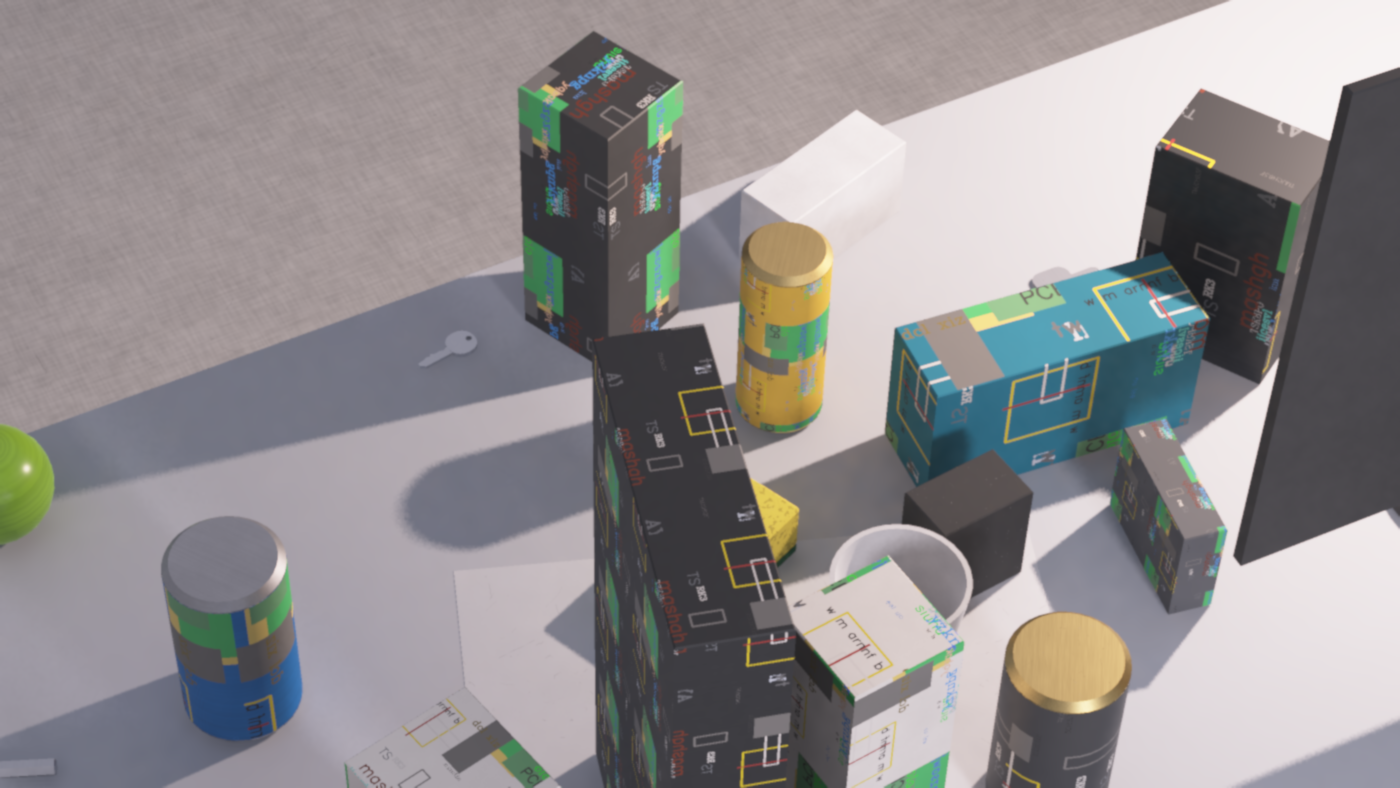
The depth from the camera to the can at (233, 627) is 5.3 ft.
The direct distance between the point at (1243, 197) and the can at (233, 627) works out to 2.1 ft.
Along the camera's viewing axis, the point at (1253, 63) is 6.9 ft out.
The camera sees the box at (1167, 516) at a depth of 5.7 ft.
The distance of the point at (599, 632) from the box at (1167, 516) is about 1.1 ft.
